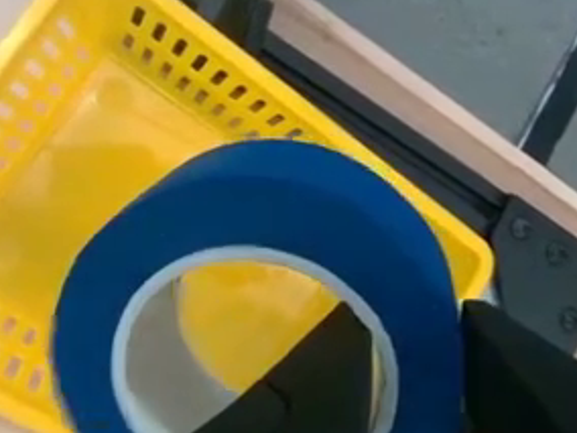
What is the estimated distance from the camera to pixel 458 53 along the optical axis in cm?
117.8

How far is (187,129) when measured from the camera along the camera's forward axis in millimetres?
236

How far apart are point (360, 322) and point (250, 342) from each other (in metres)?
0.16

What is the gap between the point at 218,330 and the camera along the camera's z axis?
0.24 metres

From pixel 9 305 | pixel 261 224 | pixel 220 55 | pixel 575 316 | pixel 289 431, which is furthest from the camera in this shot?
pixel 575 316

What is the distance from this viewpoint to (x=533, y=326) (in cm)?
25.0

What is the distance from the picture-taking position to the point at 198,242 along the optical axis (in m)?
0.09

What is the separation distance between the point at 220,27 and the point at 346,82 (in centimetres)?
5.9

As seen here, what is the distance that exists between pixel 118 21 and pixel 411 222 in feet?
0.45

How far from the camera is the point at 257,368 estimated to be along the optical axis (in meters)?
0.25

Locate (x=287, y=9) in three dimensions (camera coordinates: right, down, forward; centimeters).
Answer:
(0.0, -7.5, 24.1)

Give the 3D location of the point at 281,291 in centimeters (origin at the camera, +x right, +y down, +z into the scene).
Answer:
(-0.2, 2.8, 24.6)

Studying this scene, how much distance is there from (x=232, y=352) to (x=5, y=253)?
0.08 m

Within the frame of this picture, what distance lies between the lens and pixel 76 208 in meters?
0.23

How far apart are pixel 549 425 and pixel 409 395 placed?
2.8cm

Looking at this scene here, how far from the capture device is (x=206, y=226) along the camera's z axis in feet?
0.29

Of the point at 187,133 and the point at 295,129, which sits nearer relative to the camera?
the point at 295,129

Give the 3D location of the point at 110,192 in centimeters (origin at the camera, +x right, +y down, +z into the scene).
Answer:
(-6.0, -0.8, 23.0)

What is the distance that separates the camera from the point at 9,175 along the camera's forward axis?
21.6cm

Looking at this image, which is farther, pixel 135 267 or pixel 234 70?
pixel 234 70

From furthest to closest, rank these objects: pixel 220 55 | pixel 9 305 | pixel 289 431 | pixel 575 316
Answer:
pixel 575 316 → pixel 9 305 → pixel 220 55 → pixel 289 431

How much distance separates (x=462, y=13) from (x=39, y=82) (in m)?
1.11
